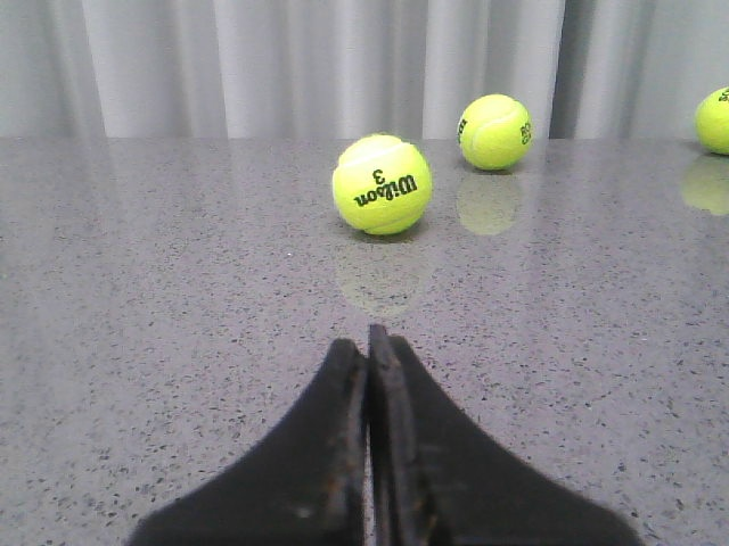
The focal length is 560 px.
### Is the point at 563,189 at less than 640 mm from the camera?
yep

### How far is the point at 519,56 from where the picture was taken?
619 mm

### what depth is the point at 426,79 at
623 mm

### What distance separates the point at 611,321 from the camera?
285 mm

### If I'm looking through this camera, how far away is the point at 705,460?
201 mm

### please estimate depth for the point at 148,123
677 mm

